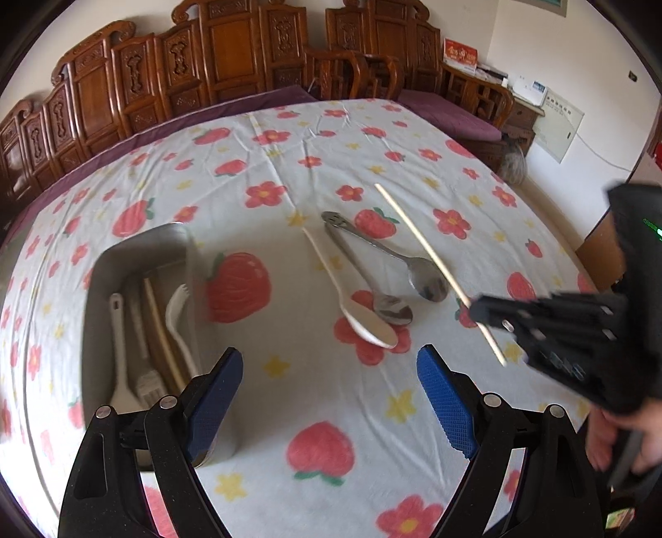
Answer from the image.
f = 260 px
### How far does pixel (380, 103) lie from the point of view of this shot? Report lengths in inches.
21.8 inches

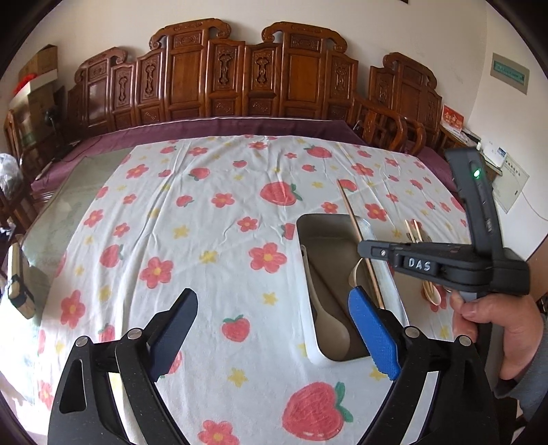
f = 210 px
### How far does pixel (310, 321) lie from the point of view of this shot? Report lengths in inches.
7.9 inches

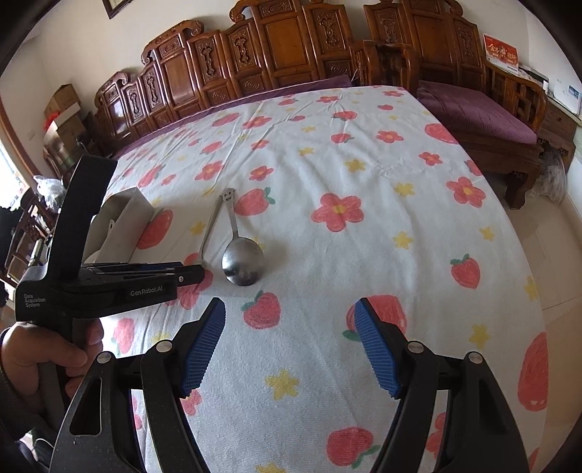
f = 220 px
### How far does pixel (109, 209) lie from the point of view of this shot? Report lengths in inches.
12.9 inches

